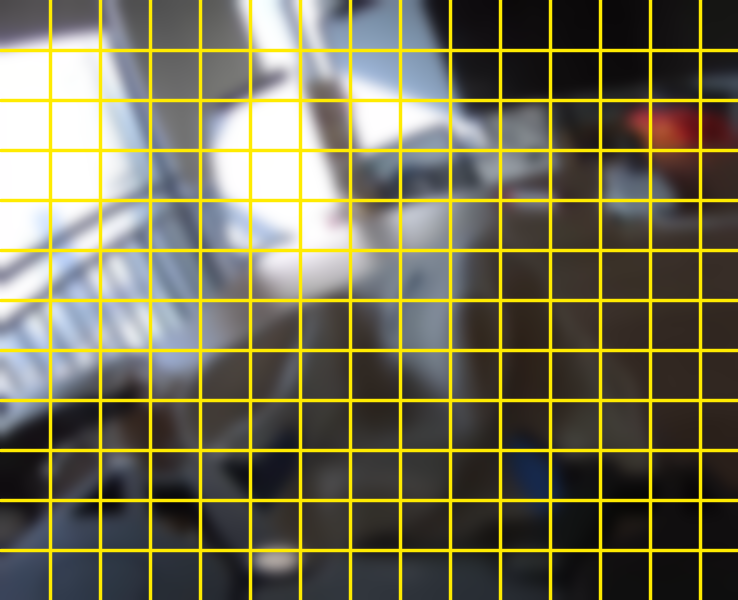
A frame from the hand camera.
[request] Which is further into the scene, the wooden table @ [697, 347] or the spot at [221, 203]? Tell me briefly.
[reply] The spot at [221, 203] is the farther one.
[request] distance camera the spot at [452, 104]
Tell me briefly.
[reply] 1.85m.
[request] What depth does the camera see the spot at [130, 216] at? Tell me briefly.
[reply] The camera is 2.18m from the spot at [130, 216].
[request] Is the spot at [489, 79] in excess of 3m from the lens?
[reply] no
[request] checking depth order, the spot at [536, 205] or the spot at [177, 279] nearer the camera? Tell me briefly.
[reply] The closer one is the spot at [536, 205].
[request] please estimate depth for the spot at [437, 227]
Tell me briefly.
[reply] About 0.71m.
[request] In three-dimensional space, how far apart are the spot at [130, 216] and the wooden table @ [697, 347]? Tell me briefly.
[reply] I get 2.56m.
